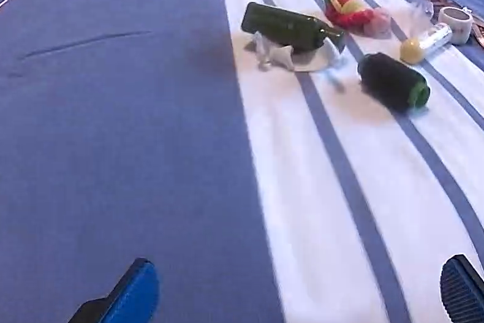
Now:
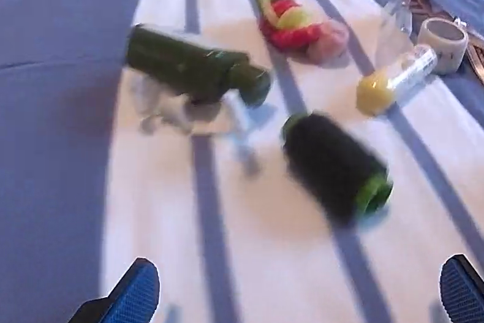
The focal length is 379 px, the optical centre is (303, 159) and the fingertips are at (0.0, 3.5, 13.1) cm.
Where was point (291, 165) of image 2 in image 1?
[364, 87]
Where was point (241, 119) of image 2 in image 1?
[329, 61]
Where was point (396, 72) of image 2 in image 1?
[425, 37]
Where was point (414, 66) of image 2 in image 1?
[436, 34]
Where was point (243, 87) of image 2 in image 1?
[333, 39]
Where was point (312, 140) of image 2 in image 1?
[379, 66]
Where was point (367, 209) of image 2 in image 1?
[416, 103]
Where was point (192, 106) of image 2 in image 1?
[293, 55]
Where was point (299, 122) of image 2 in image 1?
[370, 57]
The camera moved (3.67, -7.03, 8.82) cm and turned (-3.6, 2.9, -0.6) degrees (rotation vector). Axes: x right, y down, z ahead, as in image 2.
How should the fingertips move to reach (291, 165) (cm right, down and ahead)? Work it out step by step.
Match in image 1: (364, 87)
Lens distortion: small
With the camera's turn undone = (364, 87) rotated by (3.6, -2.9, 0.6) degrees = (346, 63)
Parallax in y = 63 - 165 = -102 px
Pixels from centre = 63 - 159 = -96 px
Depth = (focal length * move down - pixels from centre * move ahead) / parallax = (379 * (-7.03) - (-96) * 8.82) / (-102) = (-2664.37 - (-846.72)) / (-102) = -1817.65 / (-102) = 17.8 cm
Right of the camera = (x - centre x) * depth / focal length = (291 - 303) * 17.8 / 379 = -0.6 cm
Down from the camera = (y - centre y) * depth / focal length = (165 - 159) * 17.8 / 379 = 0.3 cm
Offset = (right, down, depth) - fingertips = (-0.6, 0.3, 17.8) - (0.0, 3.5, 13.1) = (-0.6, -3.2, 4.7) cm
Between the fingers? no
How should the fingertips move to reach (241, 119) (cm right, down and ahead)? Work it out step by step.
Match in image 1: (329, 61)
Lens distortion: small
With the camera's turn undone = (329, 61) rotated by (3.6, -2.9, 0.6) degrees = (311, 36)
Parallax in y = 36 - 119 = -83 px
Pixels from centre = 36 - 159 = -123 px
Depth = (focal length * move down - pixels from centre * move ahead) / parallax = (379 * (-7.03) - (-123) * 8.82) / (-83) = (-2664.37 - (-1084.86)) / (-83) = -1579.51 / (-83) = 19.0 cm
Right of the camera = (x - centre x) * depth / focal length = (241 - 303) * 19.0 / 379 = -3.1 cm
Down from the camera = (y - centre y) * depth / focal length = (119 - 159) * 19.0 / 379 = -2.0 cm
Offset = (right, down, depth) - fingertips = (-3.1, -2.0, 19.0) - (0.0, 3.5, 13.1) = (-3.1, -5.5, 5.9) cm
Between the fingers? no
